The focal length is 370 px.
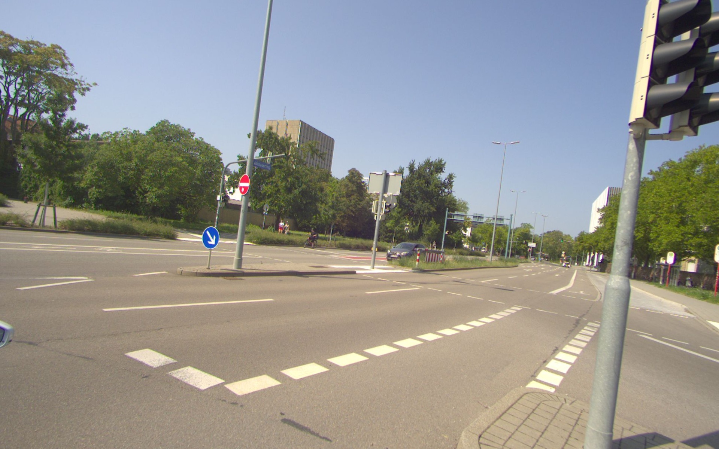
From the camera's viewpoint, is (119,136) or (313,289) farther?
(119,136)

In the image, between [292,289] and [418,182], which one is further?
[418,182]

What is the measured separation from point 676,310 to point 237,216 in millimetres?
46867

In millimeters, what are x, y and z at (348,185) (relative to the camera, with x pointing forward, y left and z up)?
(59304, 1990, 7568)

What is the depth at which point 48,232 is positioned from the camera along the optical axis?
17572 mm

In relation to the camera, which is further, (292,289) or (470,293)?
(470,293)

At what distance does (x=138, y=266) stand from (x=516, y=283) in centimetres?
1642

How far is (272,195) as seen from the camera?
39.8 meters

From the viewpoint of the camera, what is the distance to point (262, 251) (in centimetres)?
2151

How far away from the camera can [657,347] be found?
25.6 feet

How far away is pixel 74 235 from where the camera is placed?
690 inches

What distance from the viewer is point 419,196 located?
7455 centimetres

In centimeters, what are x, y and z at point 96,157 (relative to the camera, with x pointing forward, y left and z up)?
(2539, 1820, 508)

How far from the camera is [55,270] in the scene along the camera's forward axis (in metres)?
7.92

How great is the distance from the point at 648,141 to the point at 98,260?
12203 millimetres

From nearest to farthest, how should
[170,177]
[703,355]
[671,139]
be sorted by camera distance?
[671,139] < [703,355] < [170,177]

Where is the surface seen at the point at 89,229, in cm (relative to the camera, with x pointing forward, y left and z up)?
(1952, 1434, 23)

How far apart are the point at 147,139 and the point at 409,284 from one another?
22960 millimetres

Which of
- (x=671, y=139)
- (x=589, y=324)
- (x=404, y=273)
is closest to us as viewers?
(x=671, y=139)

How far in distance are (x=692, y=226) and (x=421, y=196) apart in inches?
1653

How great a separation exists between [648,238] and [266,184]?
55036mm

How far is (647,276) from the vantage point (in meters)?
60.2

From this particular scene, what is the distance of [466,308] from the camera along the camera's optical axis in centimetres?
951
